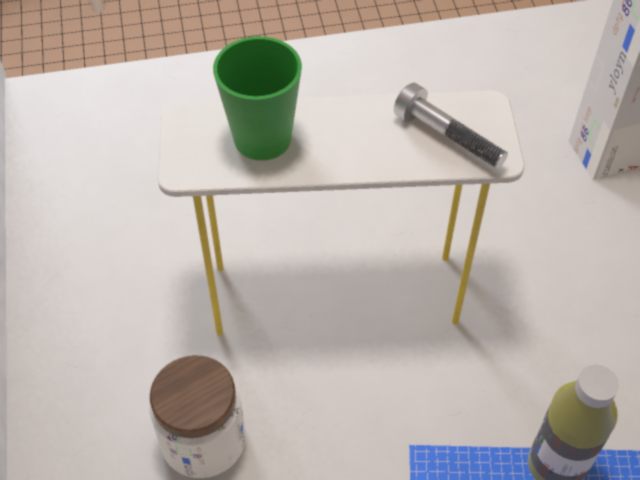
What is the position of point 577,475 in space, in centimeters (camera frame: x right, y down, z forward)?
(21.7, 19.9, 80.9)

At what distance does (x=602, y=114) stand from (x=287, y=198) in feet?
1.11

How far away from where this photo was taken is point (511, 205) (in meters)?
1.02

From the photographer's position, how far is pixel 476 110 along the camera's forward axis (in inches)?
30.97

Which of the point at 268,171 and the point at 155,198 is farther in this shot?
the point at 155,198

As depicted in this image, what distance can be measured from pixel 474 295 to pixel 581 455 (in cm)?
22.7

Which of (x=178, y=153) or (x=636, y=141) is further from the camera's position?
(x=636, y=141)

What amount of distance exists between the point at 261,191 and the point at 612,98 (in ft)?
1.36

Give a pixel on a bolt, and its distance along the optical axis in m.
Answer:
[445, 124], 0.749 m

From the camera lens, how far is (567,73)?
1.14m

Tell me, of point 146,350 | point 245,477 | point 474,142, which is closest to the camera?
point 474,142

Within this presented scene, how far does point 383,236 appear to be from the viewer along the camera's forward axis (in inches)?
39.38

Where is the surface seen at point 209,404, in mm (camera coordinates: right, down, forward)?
(-90, 134, 783)

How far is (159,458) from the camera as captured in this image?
0.86 meters

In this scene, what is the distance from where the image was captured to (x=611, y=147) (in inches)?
39.53

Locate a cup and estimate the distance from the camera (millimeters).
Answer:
[259,76], 747 millimeters

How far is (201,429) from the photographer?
771 millimetres

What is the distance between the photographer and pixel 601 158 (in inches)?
39.96
